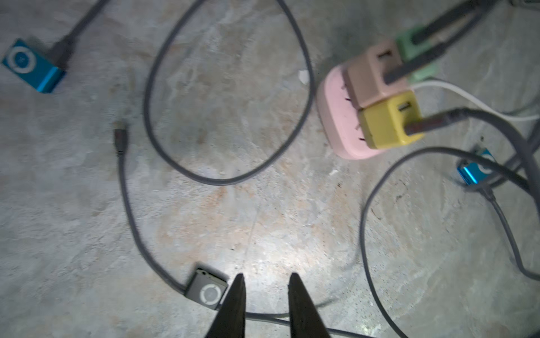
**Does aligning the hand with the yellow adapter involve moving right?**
yes

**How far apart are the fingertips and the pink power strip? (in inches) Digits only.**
6.6

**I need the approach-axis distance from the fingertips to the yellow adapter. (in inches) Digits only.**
4.1

